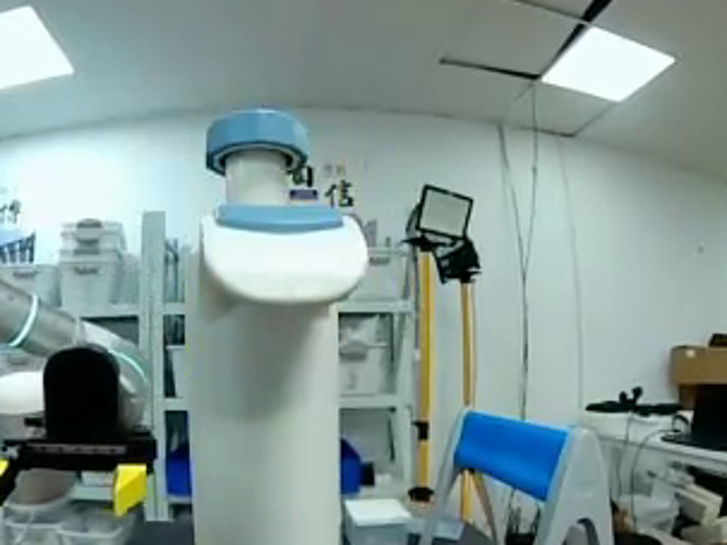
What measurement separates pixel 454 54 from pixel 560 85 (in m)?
0.682

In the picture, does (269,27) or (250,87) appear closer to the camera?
(269,27)

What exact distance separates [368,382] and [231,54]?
1746mm

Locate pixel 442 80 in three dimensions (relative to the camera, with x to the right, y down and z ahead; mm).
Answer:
(474, -1095, 2716)

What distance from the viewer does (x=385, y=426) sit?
104.32 inches

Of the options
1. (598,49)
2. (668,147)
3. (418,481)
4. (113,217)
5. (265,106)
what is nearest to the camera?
(418,481)

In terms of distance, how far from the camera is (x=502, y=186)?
309.7cm

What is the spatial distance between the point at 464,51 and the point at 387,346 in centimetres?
160.9

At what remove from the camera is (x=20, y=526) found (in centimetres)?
171.3

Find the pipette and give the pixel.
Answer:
(274, 512)

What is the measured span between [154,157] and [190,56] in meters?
0.710

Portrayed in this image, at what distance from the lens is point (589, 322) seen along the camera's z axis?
3031mm

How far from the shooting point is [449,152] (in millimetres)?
3076

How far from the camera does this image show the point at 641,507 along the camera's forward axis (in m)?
2.403

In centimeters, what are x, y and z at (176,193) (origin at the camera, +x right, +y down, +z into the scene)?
(-103.7, -48.0, 273.0)

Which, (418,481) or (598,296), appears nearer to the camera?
(418,481)

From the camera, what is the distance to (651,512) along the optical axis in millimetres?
2352

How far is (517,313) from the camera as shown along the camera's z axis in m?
2.928
